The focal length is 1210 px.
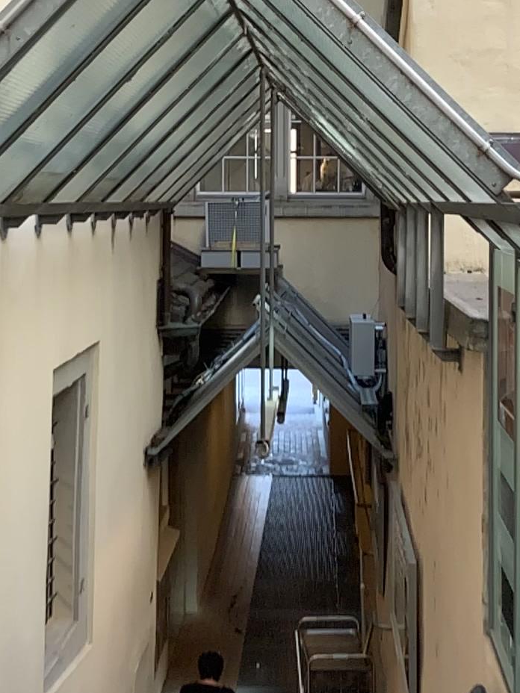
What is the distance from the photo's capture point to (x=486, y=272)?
14.3 ft

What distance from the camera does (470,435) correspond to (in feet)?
14.9

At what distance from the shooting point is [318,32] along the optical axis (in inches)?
114

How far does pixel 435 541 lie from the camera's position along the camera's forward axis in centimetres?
504

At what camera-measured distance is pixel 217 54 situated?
432 cm

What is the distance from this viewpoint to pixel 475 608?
4.37 meters
